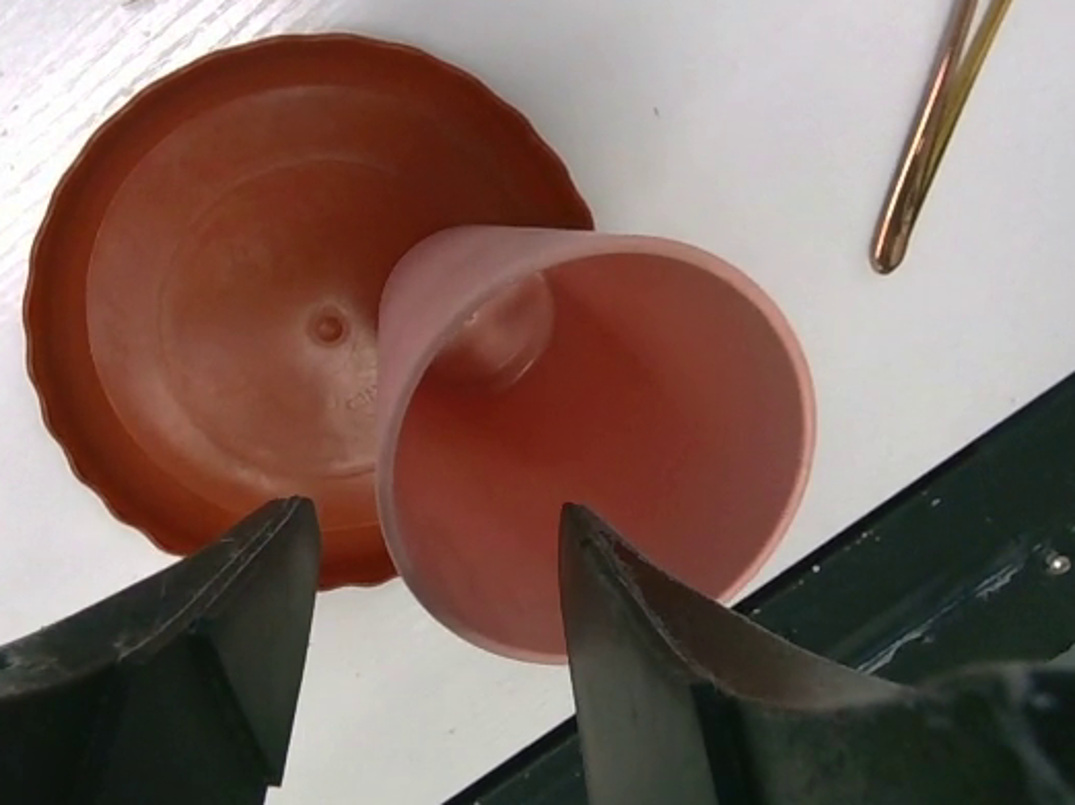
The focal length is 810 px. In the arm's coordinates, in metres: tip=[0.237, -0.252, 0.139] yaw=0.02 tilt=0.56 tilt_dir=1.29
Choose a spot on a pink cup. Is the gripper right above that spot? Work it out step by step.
Pink cup: pixel (618, 375)
Going straight down, the gripper lands at: (381, 343)
Gap right in the picture ≈ 0.062 m
Gap up in the picture ≈ 0.002 m
Picture right, in the arm's axes = (cos(yaw), sin(yaw)) = (cos(0.02), sin(0.02)) = (1.000, 0.020)
Picture up, in the arm's axes = (-sin(yaw), cos(yaw)) = (-0.020, 1.000)
Move = gap right × picture right + gap up × picture up = 0.062 × (1.000, 0.020) + 0.002 × (-0.020, 1.000) = (0.062, 0.003) m
Target = tip + move = (0.237, -0.252) + (0.062, 0.003) = (0.299, -0.249) m
Distance to move = √(0.062² + 0.003²) = 0.062 m
Lined up (within 0.02 m)? 0.062 ≥ 0.02, so no
